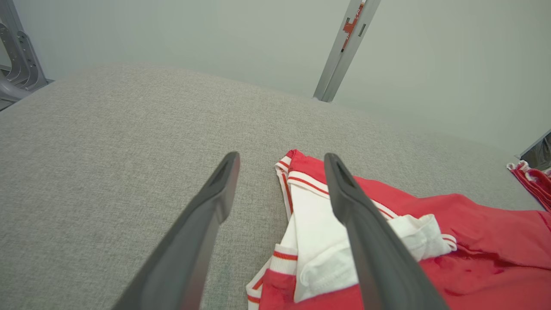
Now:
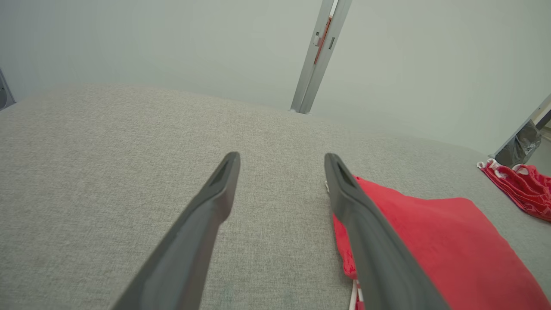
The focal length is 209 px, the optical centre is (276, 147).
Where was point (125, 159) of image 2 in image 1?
[168, 141]
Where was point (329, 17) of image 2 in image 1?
[361, 4]
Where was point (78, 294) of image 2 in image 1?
[136, 269]
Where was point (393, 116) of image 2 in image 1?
[418, 110]
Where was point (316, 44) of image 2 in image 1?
[345, 31]
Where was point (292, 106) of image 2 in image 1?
[314, 94]
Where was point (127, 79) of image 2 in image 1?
[152, 60]
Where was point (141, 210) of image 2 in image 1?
[188, 193]
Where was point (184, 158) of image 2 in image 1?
[223, 143]
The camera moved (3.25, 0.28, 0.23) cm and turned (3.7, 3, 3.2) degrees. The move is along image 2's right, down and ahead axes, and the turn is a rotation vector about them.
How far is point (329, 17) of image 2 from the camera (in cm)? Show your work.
Match in image 1: (361, 4)
Lens distortion: small
Corrected for the turn = (361, 4) rotated by (-3.7, -3, -3.2) degrees = (338, 21)
Parallax in x = 338 − 329 = 9 px, too small to triangulate
Depth by eye ≈ 60.1 cm
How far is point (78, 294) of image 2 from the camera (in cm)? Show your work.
Match in image 1: (136, 269)
Lens distortion: too large to triangulate
Depth by eye ≈ 13.3 cm
